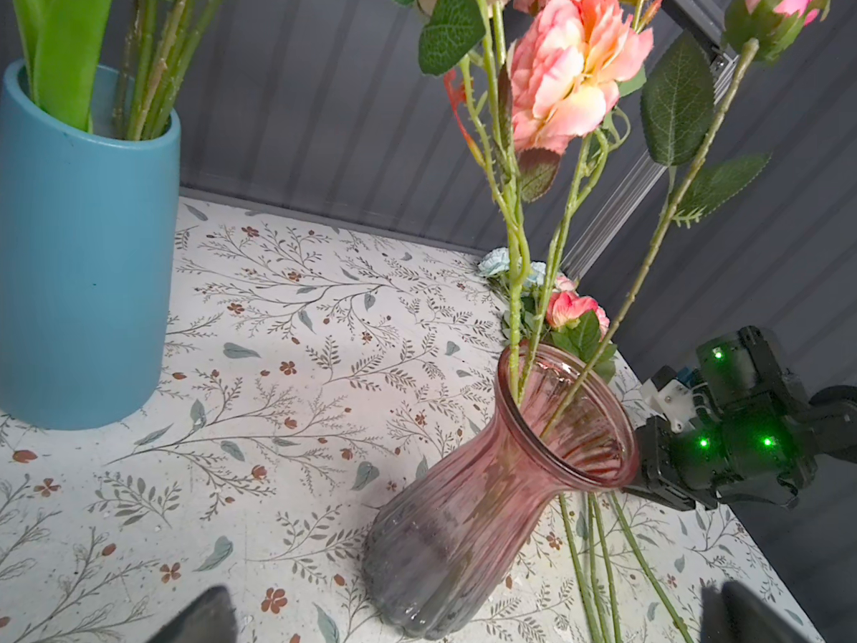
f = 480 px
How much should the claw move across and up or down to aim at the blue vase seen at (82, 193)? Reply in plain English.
Lining up the fingers on the blue vase seen at (82, 193) means moving them 7.4 in left and 1.6 in up.

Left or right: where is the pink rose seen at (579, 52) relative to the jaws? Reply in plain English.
To reach the pink rose seen at (579, 52), the hand has to go right.

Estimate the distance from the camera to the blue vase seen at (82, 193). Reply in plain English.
The blue vase seen at (82, 193) sits 9.3 in from the camera.

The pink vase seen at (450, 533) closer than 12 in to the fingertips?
yes

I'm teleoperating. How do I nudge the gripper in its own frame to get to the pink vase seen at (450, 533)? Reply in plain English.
Using the gripper's own axes, the move from the fingertips to the pink vase seen at (450, 533) is 0.4 in left, 6.2 in down and 6.4 in forward.

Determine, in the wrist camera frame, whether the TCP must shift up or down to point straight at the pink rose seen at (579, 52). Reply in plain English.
In the camera picture, the jaws need to travel toward the pink rose seen at (579, 52) by going up.

